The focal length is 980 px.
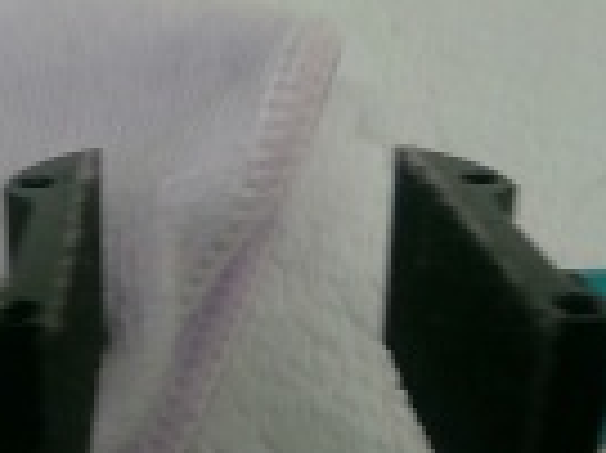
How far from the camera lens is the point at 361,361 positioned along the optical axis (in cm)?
13.0

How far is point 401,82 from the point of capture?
0.499ft

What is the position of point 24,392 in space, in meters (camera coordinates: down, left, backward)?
(0.012, 0.021, -0.071)

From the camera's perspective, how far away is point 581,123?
152 millimetres

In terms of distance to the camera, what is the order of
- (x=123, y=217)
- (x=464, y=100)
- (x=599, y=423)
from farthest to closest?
(x=464, y=100), (x=123, y=217), (x=599, y=423)

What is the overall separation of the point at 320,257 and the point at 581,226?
1.48 inches

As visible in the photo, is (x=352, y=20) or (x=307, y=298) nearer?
(x=307, y=298)

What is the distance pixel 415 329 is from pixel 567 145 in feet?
0.204

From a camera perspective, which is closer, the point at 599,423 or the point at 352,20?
the point at 599,423

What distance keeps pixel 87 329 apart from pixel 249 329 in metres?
0.045

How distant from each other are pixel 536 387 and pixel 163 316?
2.08 inches

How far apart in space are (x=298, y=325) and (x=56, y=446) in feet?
0.195

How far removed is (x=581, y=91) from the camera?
15.5 centimetres

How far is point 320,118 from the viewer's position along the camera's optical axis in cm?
14.2

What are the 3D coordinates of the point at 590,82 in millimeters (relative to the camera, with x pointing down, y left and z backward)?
(-22, -43, -156)

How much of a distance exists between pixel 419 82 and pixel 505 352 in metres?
0.079

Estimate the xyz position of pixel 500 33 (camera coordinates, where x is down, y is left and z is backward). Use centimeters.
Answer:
(-3.0, -3.0, -15.8)

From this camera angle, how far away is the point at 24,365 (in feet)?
0.232

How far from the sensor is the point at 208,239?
11.9cm

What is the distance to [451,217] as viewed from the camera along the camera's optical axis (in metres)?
0.089

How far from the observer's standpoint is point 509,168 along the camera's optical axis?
0.147 meters

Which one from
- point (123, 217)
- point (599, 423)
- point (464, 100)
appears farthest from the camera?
point (464, 100)
